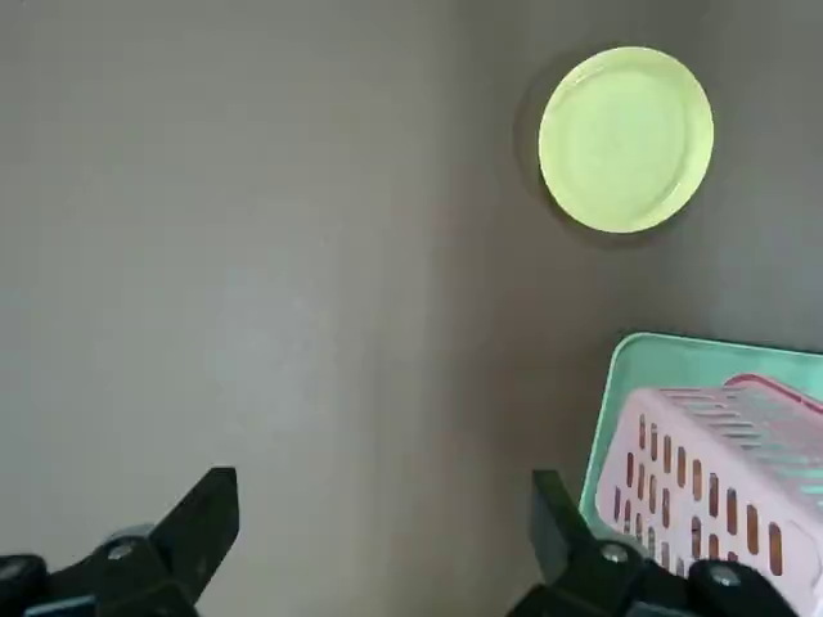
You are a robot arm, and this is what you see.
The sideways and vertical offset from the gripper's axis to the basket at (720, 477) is 19.8cm right and 7.0cm down.
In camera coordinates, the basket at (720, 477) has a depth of 30.9cm.
